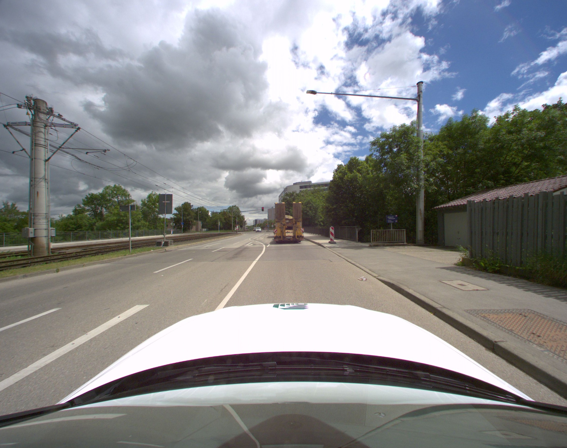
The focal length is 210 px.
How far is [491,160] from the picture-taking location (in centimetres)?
1659

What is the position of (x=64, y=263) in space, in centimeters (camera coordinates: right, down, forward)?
(-1001, 178, 952)

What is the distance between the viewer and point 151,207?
46373 mm

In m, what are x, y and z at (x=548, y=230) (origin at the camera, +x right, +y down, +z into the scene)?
(5.67, 0.18, 4.61)

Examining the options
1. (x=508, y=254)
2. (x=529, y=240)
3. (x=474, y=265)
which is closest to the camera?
(x=529, y=240)

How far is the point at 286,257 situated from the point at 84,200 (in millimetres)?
59539

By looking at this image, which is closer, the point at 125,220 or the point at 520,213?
the point at 520,213

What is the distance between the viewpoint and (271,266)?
800 centimetres

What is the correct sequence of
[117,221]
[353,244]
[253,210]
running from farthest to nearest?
[253,210]
[117,221]
[353,244]

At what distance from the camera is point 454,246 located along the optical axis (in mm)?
7362

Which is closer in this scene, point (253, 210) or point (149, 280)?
point (149, 280)

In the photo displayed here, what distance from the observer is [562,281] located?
4210mm

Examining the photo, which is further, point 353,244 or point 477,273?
point 353,244

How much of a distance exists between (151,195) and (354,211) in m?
44.7

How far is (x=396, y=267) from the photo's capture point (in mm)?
6928

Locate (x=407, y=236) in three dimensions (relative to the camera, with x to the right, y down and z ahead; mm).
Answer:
(8854, 994, 15594)

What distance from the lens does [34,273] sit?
22.5ft

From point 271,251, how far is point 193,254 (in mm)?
4624

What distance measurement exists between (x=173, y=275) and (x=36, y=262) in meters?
7.50

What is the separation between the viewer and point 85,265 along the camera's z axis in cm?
855

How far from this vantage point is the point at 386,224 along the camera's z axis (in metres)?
17.1

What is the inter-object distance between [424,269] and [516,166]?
52.5ft

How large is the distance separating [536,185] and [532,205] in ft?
27.5
